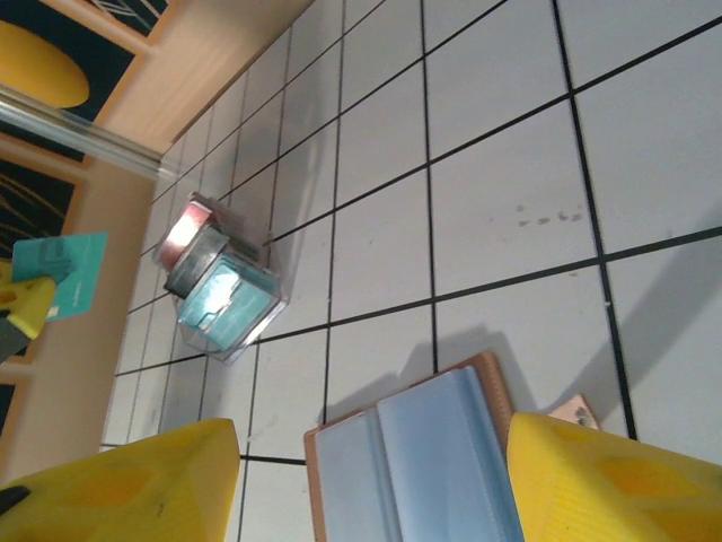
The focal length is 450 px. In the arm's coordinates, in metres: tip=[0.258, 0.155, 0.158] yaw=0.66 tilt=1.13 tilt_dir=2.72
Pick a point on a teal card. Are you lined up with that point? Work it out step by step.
Teal card: pixel (67, 274)
Where the gripper would land, going straight down: (619, 462)
Error right in the picture: about -0.263 m
Error up in the picture: about 0.127 m
Picture right, in the arm's axes = (cos(yaw), sin(yaw)) = (cos(0.66), sin(0.66)) = (0.790, 0.613)
Picture up, in the arm's axes = (-sin(yaw), cos(yaw)) = (-0.613, 0.790)
Move = error right * picture right + error up * picture up = -0.263 * (0.790, 0.613) + 0.127 * (-0.613, 0.790) = (-0.286, -0.061) m
Goal = tip + move = (0.258, 0.155) + (-0.286, -0.061) = (-0.028, 0.094) m
Distance to move = sqrt((-0.286)^2 + (-0.061)^2) = 0.292 m
Lined up (within 0.02 m)? 0.292 >= 0.02, so no
